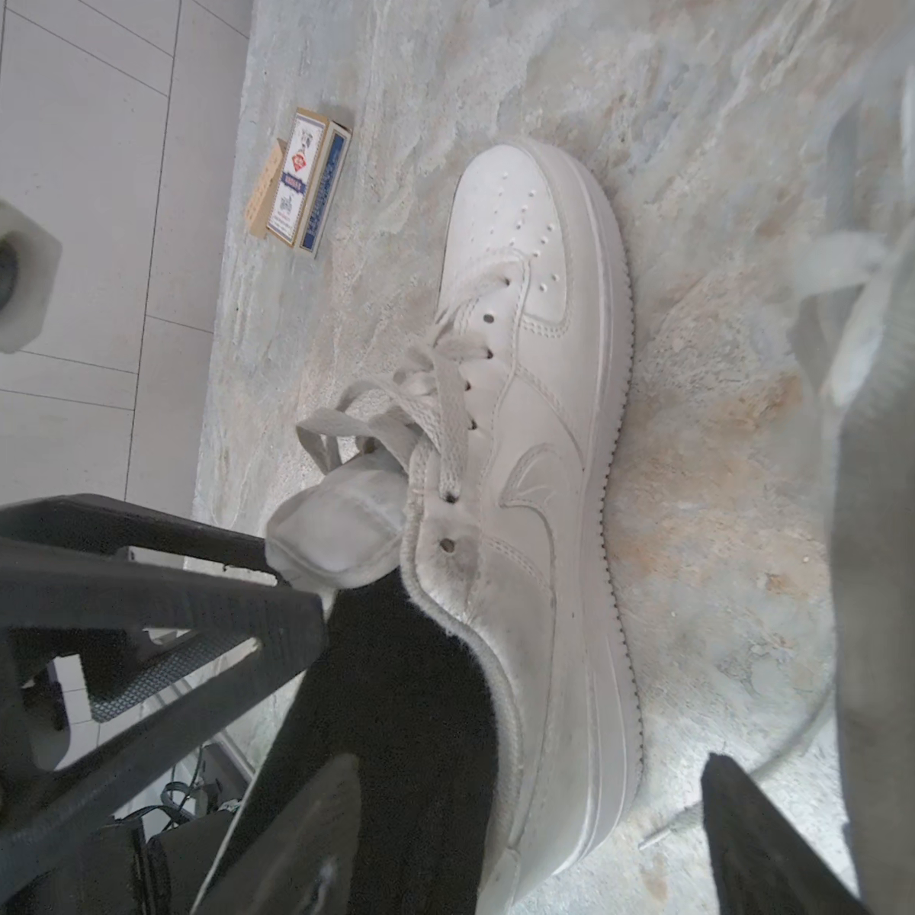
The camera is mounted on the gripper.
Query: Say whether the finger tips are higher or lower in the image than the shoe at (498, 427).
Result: Lower
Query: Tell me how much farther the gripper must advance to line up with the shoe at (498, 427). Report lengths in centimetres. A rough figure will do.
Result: Roughly 11 cm
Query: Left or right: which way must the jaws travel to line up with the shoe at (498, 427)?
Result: Left
